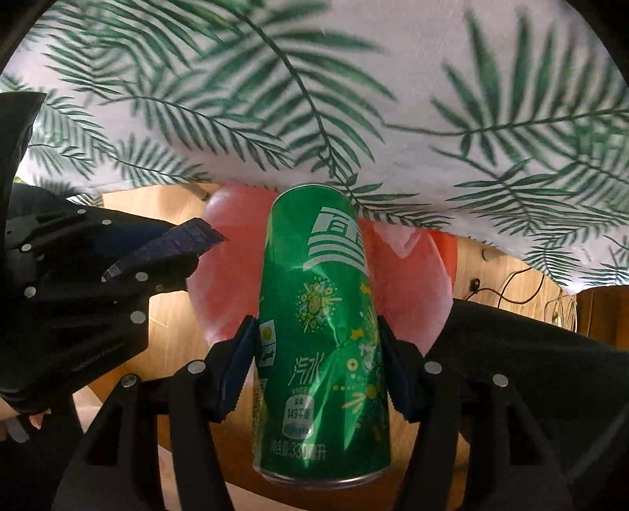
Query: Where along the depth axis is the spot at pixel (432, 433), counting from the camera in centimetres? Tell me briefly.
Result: The estimated depth of the spot at pixel (432, 433) from the camera is 4.4 cm.
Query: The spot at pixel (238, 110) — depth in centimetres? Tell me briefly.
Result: In camera coordinates, the spot at pixel (238, 110) has a depth of 11.3 cm.
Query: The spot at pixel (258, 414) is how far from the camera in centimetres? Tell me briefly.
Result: The camera sees the spot at pixel (258, 414) at a depth of 7.8 cm.
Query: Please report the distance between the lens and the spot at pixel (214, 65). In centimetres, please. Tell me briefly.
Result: Looking through the camera, the spot at pixel (214, 65) is about 8.0 cm away.
